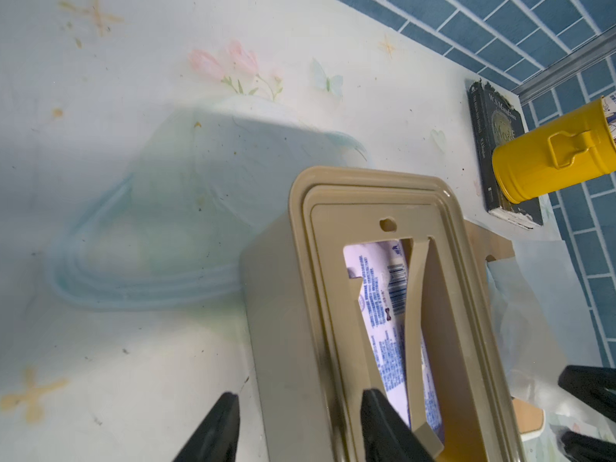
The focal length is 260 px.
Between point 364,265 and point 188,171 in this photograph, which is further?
point 188,171

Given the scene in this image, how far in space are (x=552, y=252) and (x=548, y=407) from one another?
0.372 feet

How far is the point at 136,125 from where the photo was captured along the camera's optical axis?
0.568 ft

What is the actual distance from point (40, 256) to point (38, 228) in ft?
0.047

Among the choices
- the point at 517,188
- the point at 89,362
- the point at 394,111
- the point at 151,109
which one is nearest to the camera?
the point at 89,362

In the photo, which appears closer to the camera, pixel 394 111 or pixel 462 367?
pixel 462 367

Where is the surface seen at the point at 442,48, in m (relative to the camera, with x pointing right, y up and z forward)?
(0.228, 0.290, 0.468)

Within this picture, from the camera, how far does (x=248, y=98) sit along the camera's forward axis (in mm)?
226

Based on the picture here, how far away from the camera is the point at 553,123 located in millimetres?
367

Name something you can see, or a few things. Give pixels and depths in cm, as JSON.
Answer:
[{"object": "table", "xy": [59, 359], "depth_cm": 12.5}]

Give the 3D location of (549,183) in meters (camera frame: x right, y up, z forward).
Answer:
(0.333, 0.061, 0.372)

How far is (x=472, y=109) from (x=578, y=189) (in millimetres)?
351

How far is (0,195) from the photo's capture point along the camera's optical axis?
0.427ft

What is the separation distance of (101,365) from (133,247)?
0.062 metres

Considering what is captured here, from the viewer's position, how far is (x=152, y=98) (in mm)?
184

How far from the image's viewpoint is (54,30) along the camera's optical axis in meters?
0.163

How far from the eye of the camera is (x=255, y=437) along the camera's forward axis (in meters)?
0.161

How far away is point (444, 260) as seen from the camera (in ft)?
0.531
